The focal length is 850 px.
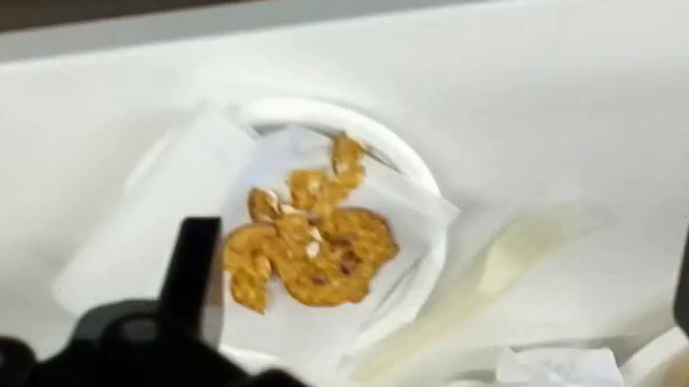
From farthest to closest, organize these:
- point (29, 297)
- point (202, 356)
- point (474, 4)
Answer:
point (29, 297), point (474, 4), point (202, 356)

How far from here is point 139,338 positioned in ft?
0.366

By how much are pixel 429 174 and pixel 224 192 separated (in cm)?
9.2

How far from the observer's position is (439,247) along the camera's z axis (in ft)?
1.306

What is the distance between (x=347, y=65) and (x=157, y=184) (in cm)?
9.4

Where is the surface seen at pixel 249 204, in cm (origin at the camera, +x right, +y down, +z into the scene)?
(-4.2, 0.5, 37.1)

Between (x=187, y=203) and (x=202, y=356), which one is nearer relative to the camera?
(x=202, y=356)

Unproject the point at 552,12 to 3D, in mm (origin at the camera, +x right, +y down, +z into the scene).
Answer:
(85, -75, 355)

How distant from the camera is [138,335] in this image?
11.2cm

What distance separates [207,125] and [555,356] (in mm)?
214

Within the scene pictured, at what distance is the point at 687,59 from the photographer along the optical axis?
372 millimetres

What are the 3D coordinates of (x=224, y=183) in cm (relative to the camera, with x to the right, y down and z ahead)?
(-5.1, -0.4, 35.4)

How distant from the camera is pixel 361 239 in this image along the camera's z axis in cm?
38.5

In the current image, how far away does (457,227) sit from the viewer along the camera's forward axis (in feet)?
1.341

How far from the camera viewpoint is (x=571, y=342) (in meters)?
0.454

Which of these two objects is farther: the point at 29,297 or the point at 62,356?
the point at 29,297

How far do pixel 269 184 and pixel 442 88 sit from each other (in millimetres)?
85

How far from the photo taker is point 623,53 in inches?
14.48

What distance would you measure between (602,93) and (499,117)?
4.5cm

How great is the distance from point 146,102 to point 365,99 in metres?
0.095

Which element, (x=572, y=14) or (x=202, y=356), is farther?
(x=572, y=14)

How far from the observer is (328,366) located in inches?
16.72

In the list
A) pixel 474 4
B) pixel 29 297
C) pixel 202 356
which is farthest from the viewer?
pixel 29 297
